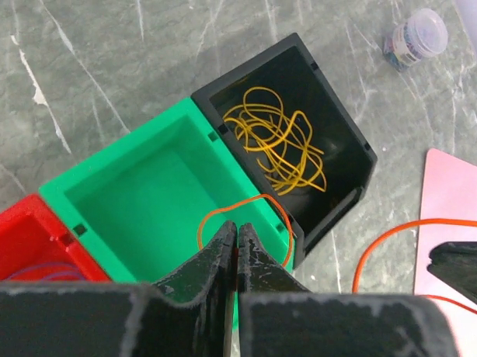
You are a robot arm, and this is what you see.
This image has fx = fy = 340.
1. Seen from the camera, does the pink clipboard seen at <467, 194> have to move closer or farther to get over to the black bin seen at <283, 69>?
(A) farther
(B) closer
B
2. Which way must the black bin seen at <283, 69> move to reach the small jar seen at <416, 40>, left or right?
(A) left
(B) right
B
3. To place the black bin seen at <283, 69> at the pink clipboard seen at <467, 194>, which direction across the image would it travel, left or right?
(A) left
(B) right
B
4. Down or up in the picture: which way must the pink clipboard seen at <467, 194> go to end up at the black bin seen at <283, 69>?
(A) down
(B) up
B
